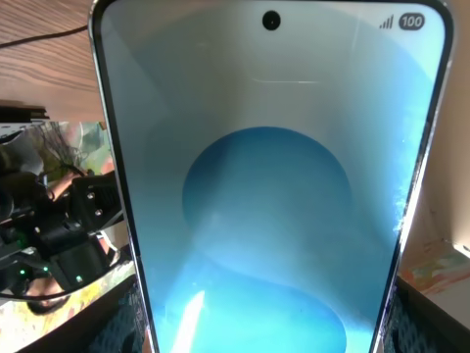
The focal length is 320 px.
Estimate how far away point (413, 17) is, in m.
0.06
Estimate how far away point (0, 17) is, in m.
0.28
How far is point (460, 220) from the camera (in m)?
0.89
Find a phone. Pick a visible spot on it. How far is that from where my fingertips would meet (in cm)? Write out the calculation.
Where the fingertips would meet: pixel (264, 289), depth: about 9.5 cm
Phone: pixel (270, 96), depth: about 6.7 cm
Ahead = object depth - fingertip depth = 6.7 - 9.5 = -2.8 cm
Right of the fingertips: about 0.2 cm
Down from the fingertips: about -5.1 cm
Distance = sqrt(ahead^2 + right^2 + down^2) = sqrt((-2.8)^2 + 0.2^2 + (-5.1)^2) = 5.8 cm
